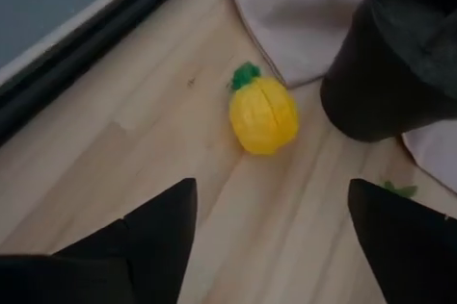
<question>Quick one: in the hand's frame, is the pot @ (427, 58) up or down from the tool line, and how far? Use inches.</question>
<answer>1.5 inches up.</answer>
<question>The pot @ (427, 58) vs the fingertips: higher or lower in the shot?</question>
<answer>Higher.</answer>
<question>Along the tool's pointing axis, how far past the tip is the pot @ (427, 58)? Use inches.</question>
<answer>5.1 inches.</answer>
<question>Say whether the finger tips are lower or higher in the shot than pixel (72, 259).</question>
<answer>Higher.</answer>
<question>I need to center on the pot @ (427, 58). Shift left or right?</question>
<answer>Right.</answer>
